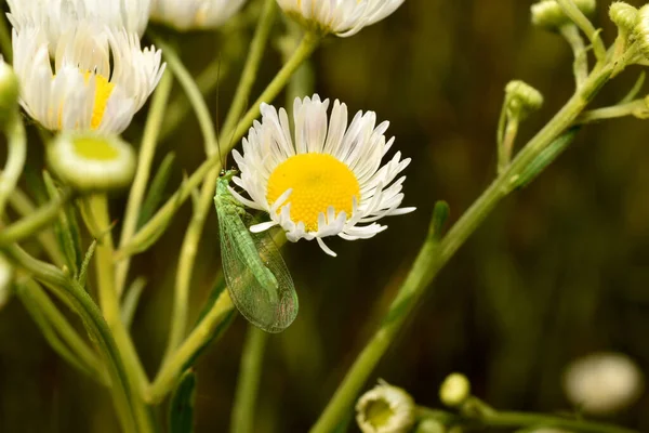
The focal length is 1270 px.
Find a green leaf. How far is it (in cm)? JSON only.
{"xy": [66, 230], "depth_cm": 10.1}
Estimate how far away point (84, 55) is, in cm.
10.7
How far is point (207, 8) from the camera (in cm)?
12.2
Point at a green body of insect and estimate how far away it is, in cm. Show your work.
Position in the image: (253, 265)
Opposite edges: (216, 181), (281, 330)
Span in pixels = sqrt((281 - 216)^2 + (330 - 181)^2) = 163 px
True span ≈ 1.5 cm
Distance = focal length * true span / span in pixels = 1270 * 1.5 / 163 = 11.7 cm
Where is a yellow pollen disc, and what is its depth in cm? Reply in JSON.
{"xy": [314, 186], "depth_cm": 10.7}
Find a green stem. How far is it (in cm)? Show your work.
Position in the image: (215, 159)
Opposite edges: (122, 257), (317, 36)
Span in pixels = sqrt((317 - 122)^2 + (257 - 36)^2) = 295 px
True span ≈ 2.6 cm
Distance = focal length * true span / span in pixels = 1270 * 2.6 / 295 = 11.2 cm
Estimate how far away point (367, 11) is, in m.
0.112
